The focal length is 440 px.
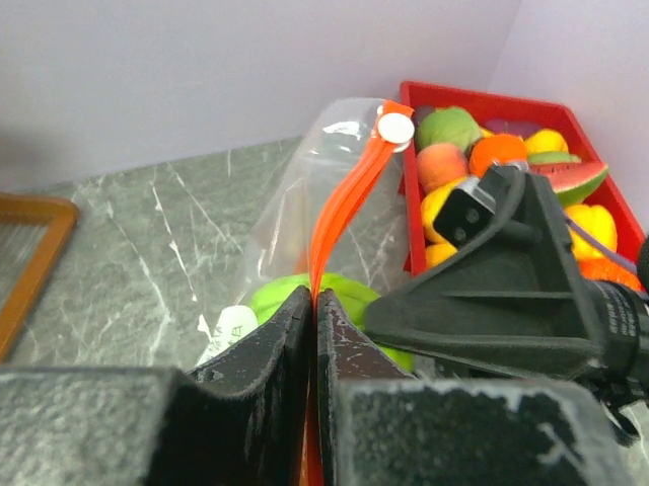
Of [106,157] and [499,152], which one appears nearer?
[499,152]

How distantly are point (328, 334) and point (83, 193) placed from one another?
0.576 m

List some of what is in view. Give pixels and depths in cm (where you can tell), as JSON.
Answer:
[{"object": "orange-red zipper", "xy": [341, 208], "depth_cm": 14.6}, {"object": "clear zip-top bag", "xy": [288, 203]}]

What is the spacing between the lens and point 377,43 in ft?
2.182

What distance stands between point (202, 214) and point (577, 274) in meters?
0.481

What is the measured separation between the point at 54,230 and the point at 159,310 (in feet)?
0.520

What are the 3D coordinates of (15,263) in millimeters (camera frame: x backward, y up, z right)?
(-484, -23, -341)

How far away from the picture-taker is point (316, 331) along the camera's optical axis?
0.370ft

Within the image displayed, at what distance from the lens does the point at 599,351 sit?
14.8 cm

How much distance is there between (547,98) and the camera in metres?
0.753

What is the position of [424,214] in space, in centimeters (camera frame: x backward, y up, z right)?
(-51.2, 3.4, 11.7)

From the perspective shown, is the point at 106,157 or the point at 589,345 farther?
the point at 106,157

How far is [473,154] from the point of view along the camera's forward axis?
0.564m

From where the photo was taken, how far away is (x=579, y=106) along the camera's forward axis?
0.705 m

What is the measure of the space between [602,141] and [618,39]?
147mm

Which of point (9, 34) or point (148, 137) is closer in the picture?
point (9, 34)

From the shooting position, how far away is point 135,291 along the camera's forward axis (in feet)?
1.578

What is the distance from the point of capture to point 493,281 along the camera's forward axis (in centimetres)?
17.8
